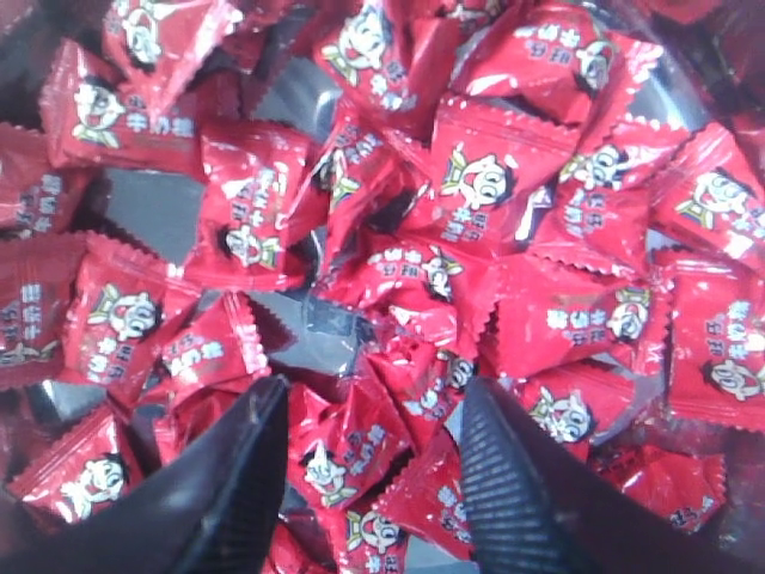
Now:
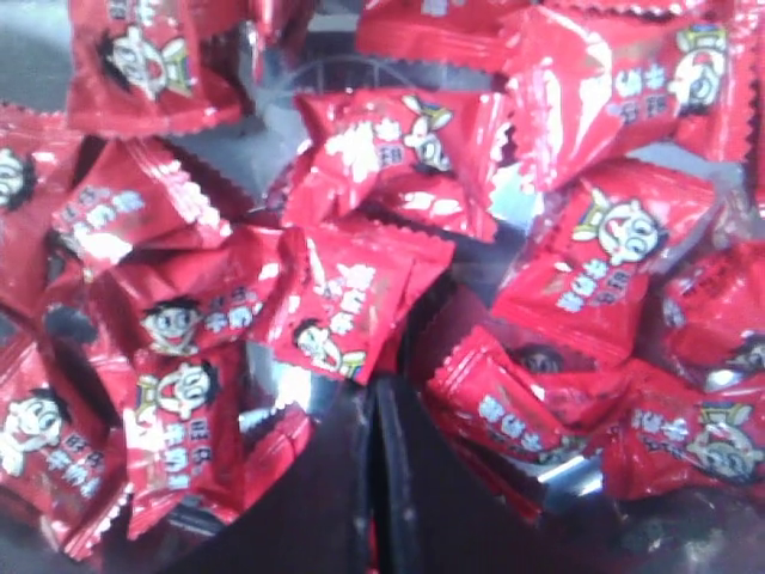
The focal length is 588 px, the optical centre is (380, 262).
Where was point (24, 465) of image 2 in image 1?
[90, 512]
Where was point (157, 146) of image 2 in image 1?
[241, 297]
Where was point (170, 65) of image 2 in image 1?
[264, 251]
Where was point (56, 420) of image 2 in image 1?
[119, 480]
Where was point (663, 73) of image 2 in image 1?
[604, 315]
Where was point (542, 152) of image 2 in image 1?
[514, 351]
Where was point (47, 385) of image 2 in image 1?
[116, 451]
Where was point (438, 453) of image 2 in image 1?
on the gripper
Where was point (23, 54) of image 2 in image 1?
[155, 210]
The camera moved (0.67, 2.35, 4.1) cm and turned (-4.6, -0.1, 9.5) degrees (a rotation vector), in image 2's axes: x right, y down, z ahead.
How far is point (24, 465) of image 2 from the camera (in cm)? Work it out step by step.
Match in image 1: (90, 512)
Lens distortion: small
Corrected for the turn = (90, 512) rotated by (4.6, 0.1, -9.5) degrees = (141, 500)
Disparity in x = 141 - 24 = 117 px
Pixels from centre = 141 - 380 = -239 px
Depth = (focal length · move right - pixels from centre · move ahead) / disparity = (588 · 0.67 - (-239) · 4.1) / 117 = (393.96 - (-979.9)) / 117 = 1373.86 / 117 = 11.7 cm
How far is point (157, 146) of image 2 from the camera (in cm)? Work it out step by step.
Match in image 1: (241, 297)
Lens distortion: small
Corrected for the turn = (241, 297) rotated by (4.6, 0.1, -9.5) degrees = (246, 272)
Disparity in y = 272 - 146 = 126 px
Pixels from centre = 272 - 262 = 10 px
Depth = (focal length · move down - pixels from centre · move ahead) / disparity = (588 · 2.35 - 10 · 4.1) / 126 = (1381.8 - 41) / 126 = 1340.8 / 126 = 10.6 cm
